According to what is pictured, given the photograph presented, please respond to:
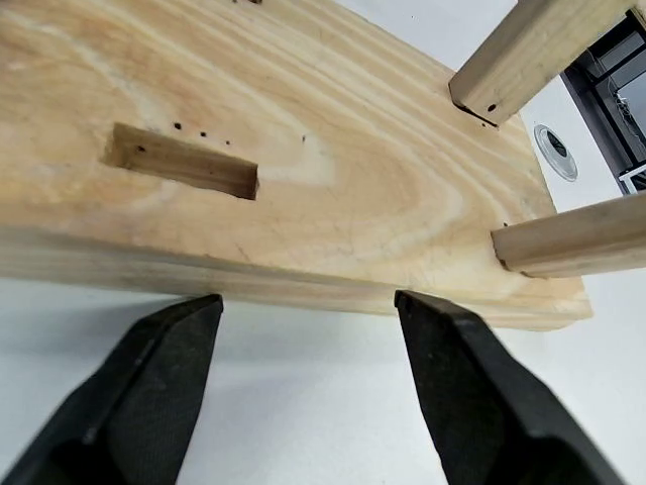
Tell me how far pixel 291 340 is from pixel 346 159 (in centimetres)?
7.0

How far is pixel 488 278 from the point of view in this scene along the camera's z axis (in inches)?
5.07

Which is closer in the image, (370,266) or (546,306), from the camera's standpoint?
(370,266)

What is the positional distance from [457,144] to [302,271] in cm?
12.0

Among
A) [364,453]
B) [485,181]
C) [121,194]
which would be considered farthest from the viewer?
[485,181]

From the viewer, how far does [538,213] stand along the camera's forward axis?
6.64 inches

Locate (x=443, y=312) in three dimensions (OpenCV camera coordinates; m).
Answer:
(0.029, 0.011, 0.072)

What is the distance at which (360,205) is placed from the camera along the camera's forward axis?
0.352ft

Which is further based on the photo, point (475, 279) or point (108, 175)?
point (475, 279)

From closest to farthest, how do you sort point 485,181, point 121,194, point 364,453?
point 121,194
point 364,453
point 485,181

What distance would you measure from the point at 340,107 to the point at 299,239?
65mm

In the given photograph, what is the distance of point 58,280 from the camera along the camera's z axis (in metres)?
0.09

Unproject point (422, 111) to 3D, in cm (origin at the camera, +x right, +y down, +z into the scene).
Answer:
(5.2, -7.8, 15.3)

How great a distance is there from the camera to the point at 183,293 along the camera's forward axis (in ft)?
0.32

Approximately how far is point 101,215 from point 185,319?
3.1cm

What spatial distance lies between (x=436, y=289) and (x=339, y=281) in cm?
3.9

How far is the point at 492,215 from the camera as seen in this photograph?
0.15m

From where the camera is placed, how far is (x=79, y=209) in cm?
7.0

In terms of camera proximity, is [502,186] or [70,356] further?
[502,186]

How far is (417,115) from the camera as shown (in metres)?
0.15

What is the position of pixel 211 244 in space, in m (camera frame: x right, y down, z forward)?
(-0.028, -0.006, 0.080)

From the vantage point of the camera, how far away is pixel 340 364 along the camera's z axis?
0.12m
